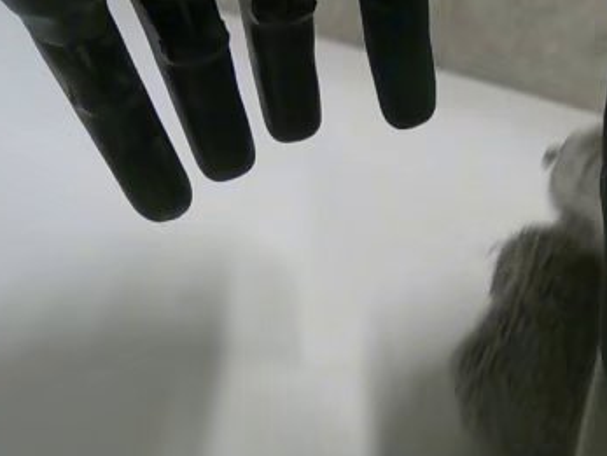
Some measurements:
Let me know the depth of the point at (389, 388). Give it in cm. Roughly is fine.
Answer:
It's roughly 35 centimeters from the lens.
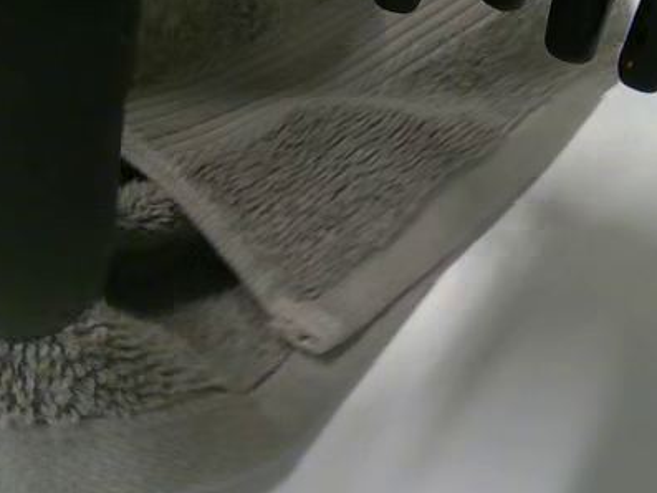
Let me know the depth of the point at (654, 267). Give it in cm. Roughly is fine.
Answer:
It's roughly 21 centimeters from the lens.
